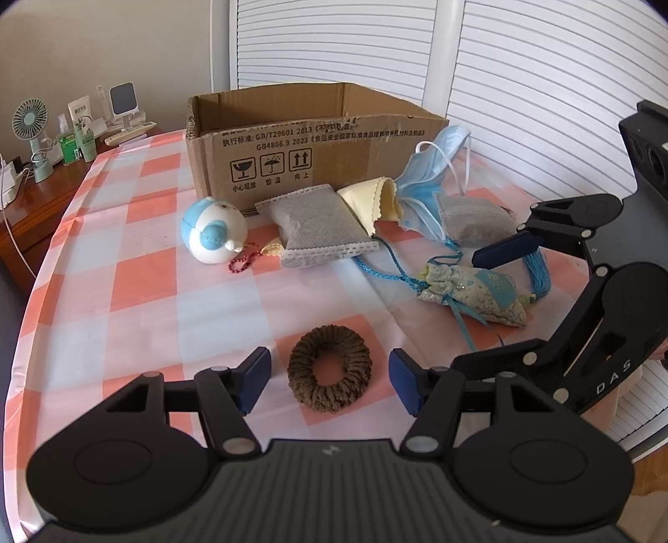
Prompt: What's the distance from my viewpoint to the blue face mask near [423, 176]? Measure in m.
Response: approximately 0.262 metres

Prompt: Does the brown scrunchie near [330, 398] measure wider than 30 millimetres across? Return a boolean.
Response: true

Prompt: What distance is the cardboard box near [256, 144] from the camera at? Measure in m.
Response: approximately 0.220 metres

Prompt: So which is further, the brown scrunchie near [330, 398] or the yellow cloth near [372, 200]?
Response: the yellow cloth

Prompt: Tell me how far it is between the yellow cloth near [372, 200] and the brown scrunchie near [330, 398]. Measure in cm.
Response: approximately 13.0 centimetres

